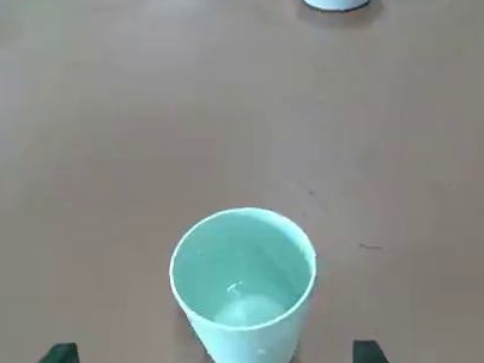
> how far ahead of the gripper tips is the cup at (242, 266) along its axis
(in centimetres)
about 14.2 centimetres
